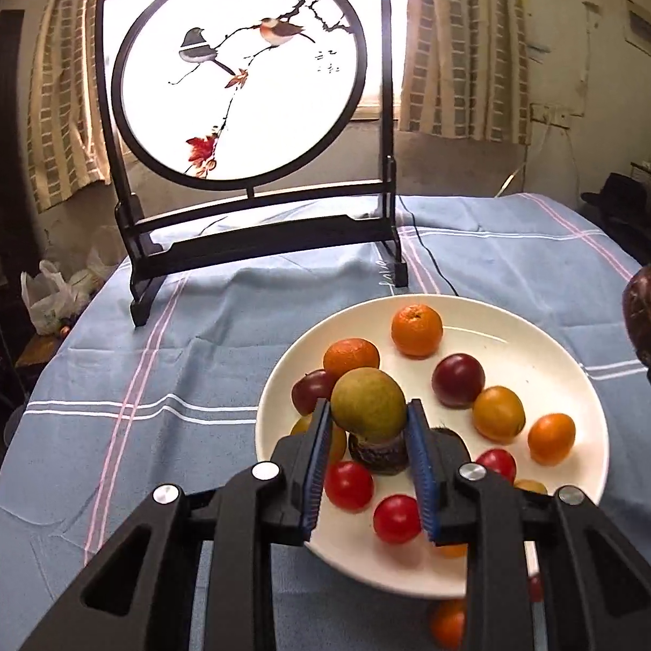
With the gripper opened to 30 millimeters, will the orange fruit at pixel 415,327 fit between the fingers? Return JSON. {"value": false}
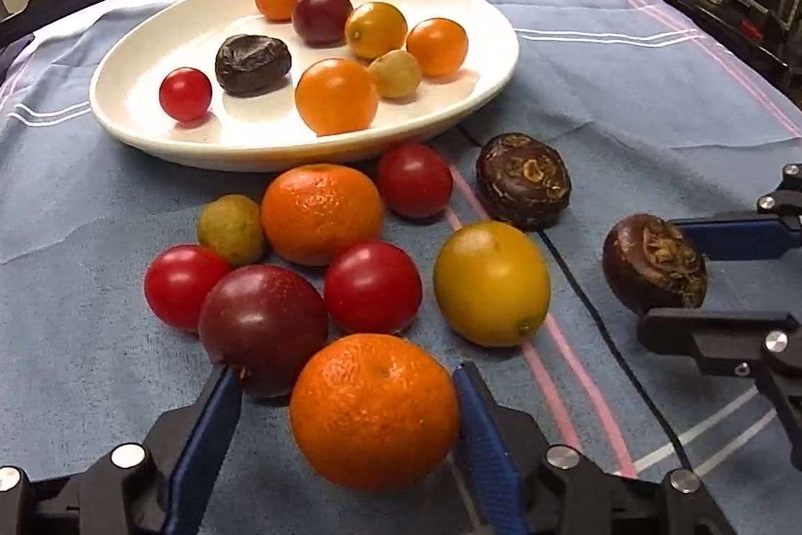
With the gripper opened to 30 millimeters, will the large round orange mandarin at pixel 372,399 fit between the fingers? Return JSON. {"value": false}
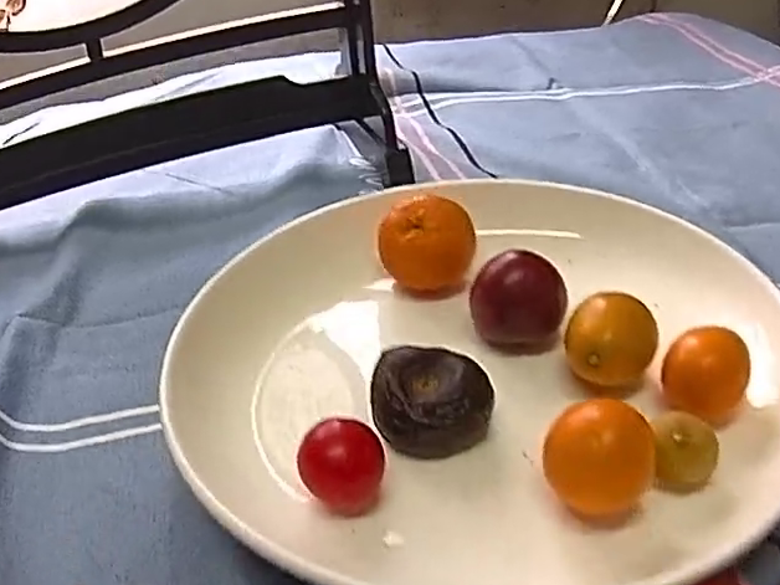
With the gripper opened to 90 millimeters, will the dark fruit at pixel 429,398 fit between the fingers? Return JSON. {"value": true}
